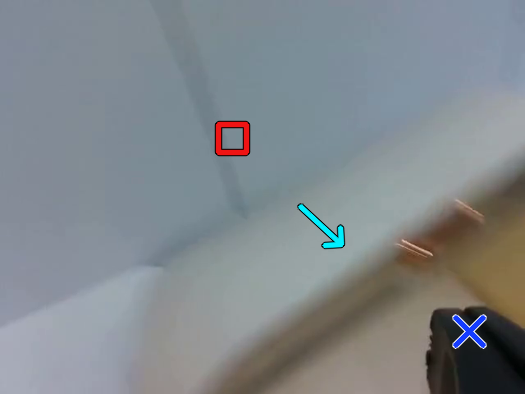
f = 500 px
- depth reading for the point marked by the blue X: 12.7 centimetres
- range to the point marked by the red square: 53.8 centimetres
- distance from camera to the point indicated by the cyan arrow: 52.7 centimetres
